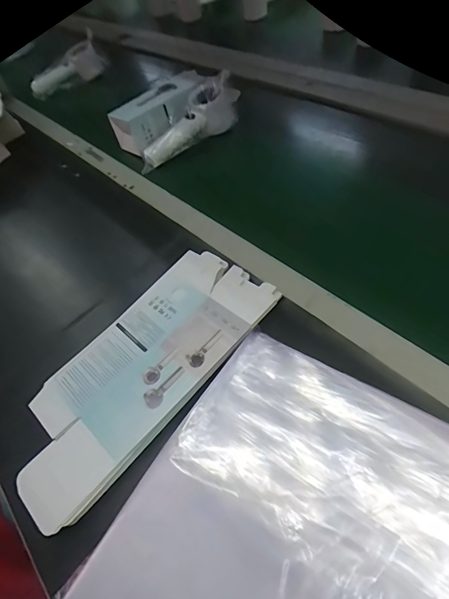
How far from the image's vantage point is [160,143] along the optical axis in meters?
0.58

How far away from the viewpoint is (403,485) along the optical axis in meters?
0.25

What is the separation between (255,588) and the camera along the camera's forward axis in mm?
234

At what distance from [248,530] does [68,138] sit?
64.6 cm

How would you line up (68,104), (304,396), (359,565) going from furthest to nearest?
(68,104)
(304,396)
(359,565)

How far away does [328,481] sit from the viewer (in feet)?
0.85

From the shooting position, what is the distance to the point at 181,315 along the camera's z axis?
389 millimetres

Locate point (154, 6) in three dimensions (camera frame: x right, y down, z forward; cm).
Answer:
(-18.5, -77.8, 103.0)

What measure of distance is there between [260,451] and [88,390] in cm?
17.3

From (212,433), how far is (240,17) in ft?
3.29

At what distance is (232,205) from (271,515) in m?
0.52

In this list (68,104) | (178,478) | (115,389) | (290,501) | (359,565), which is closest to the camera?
(359,565)

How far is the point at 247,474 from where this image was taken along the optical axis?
27.0cm

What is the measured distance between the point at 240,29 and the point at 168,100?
0.50 metres

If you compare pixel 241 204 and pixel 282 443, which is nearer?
pixel 282 443

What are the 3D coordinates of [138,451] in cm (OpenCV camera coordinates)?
(-7.2, 12.6, 32.1)

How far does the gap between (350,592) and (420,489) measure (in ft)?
0.24

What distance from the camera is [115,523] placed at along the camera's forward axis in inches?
11.21

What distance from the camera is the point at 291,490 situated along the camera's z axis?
0.26 metres

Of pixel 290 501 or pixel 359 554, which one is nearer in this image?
pixel 359 554

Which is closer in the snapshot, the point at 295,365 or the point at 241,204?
the point at 295,365

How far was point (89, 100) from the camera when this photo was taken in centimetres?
83.6

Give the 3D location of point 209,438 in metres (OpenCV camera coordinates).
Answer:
(-0.012, 0.107, 0.296)
